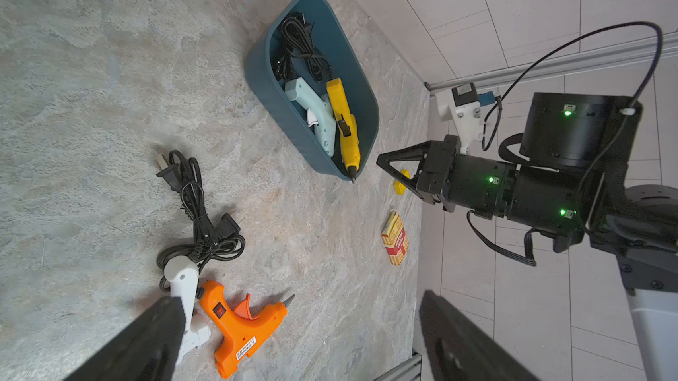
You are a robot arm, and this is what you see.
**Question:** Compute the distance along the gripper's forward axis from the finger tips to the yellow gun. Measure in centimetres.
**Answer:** about 36.1 cm

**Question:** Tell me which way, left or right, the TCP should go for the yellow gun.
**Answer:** right

